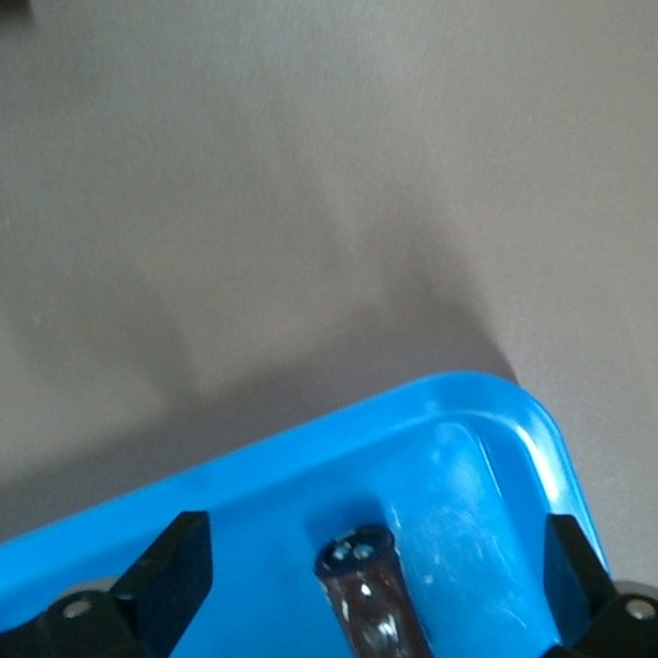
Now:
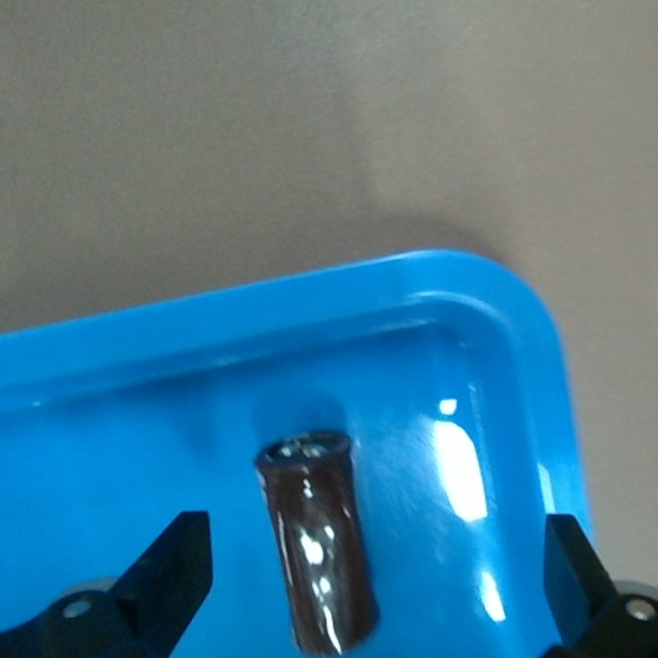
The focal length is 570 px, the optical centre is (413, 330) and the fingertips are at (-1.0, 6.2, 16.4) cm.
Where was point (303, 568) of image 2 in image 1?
[371, 654]
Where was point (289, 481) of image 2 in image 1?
[348, 587]
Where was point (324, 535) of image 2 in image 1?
[385, 625]
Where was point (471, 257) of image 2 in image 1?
[470, 374]
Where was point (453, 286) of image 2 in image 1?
[460, 402]
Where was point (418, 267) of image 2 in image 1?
[426, 391]
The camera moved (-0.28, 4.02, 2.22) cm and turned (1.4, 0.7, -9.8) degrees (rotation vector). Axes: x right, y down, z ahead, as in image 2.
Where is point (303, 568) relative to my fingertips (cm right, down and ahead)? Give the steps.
Match in image 1: (371, 654)
Lens distortion: small
Without the rotation = (371, 654) rotated by (-1.4, -0.7, 9.8) degrees = (307, 660)
Disparity in y = 660 - 568 = 92 px
Pixels from centre = 660 - 330 = 330 px
Depth = (focal length × move down - pixels from centre × move ahead) / disparity = (570 × 4.02 - 330 × 2.22) / 92 = (2291.4 - 732.6) / 92 = 1558.8 / 92 = 16.9 cm
Right of the camera = (x - centre x) × depth / focal length = (303 - 413) × 16.9 / 570 = -3.3 cm
Down from the camera = (y - centre y) × depth / focal length = (568 - 330) × 16.9 / 570 = 7.1 cm
Offset = (right, down, depth) - fingertips = (-3.3, 7.1, 16.9) - (-1.0, 6.2, 16.4) = (-2.3, 0.9, 0.5) cm
Between the fingers? maybe
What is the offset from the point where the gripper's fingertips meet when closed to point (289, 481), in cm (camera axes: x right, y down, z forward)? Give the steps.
Match in image 1: (348, 587)
Lens distortion: small
Without the rotation = (348, 587) rotated by (-1.4, -0.7, 9.8) degrees = (296, 589)
Disparity in y = 589 - 481 = 108 px
Pixels from centre = 589 - 330 = 259 px
Depth = (focal length × move down - pixels from centre × move ahead) / disparity = (570 × 4.02 - 259 × 2.22) / 108 = (2291.4 - 574.98) / 108 = 1716.42 / 108 = 15.9 cm
Right of the camera = (x - centre x) × depth / focal length = (289 - 413) × 15.9 / 570 = -3.5 cm
Down from the camera = (y - centre y) × depth / focal length = (481 - 330) × 15.9 / 570 = 4.2 cm
Offset = (right, down, depth) - fingertips = (-3.5, 4.2, 15.9) - (-1.0, 6.2, 16.4) = (-2.5, -2.0, -0.5) cm
Between the fingers? no
